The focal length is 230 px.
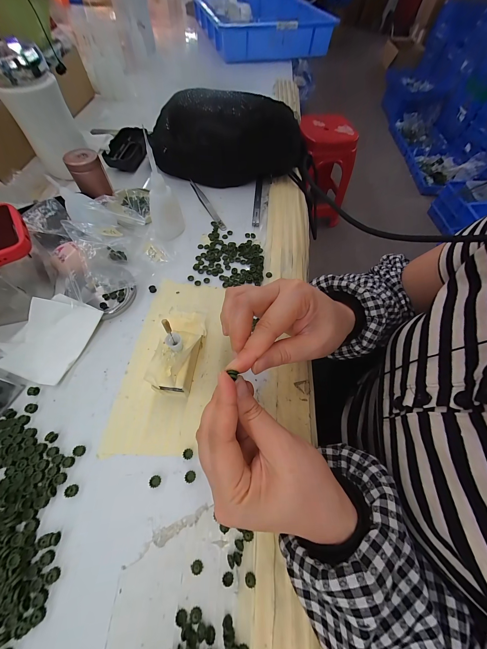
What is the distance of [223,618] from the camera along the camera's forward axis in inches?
6.46

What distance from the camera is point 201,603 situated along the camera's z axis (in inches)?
6.62

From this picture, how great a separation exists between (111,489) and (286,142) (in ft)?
1.685

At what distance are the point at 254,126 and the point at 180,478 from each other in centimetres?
46.9

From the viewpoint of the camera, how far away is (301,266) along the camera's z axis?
328 mm

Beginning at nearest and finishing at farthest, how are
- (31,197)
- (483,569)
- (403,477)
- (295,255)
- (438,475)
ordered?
(483,569) → (438,475) → (403,477) → (295,255) → (31,197)

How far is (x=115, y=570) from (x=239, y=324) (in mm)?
208

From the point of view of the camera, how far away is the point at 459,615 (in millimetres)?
159

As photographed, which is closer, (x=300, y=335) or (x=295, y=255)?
(x=300, y=335)

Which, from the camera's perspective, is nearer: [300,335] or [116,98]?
[300,335]

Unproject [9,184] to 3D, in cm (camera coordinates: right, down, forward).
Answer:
(-38.5, -23.1, 38.1)

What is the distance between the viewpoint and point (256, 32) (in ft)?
2.210

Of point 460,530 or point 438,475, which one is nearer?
point 460,530

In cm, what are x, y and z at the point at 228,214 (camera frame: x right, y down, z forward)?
(-2.4, -17.6, 37.0)

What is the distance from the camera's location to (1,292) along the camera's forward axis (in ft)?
0.743

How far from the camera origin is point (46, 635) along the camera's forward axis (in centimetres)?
15.7

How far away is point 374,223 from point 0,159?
2.144 meters

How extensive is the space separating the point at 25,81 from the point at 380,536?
1.971ft

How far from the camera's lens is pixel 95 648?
0.156 m

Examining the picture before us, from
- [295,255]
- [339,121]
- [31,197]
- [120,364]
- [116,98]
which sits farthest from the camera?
[339,121]

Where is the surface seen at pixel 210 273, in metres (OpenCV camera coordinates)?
(-0.045, -0.069, 0.313)

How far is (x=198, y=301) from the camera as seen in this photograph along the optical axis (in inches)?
11.56

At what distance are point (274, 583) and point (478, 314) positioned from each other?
261mm
